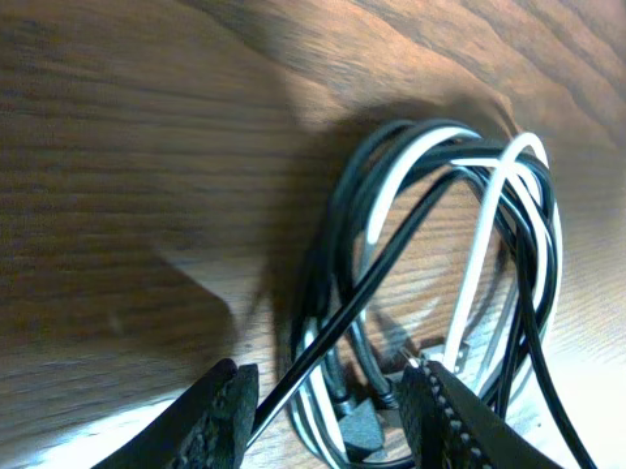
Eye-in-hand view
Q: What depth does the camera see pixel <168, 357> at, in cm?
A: About 9 cm.
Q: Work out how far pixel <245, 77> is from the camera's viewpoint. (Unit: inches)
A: 3 in, roughly.
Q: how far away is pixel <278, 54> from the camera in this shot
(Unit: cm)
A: I'd say 9 cm.
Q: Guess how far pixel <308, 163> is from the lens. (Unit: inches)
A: Its depth is about 4 in.
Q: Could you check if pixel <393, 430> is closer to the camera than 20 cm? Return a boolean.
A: True
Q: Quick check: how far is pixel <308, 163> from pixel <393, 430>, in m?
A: Estimated: 0.10 m.
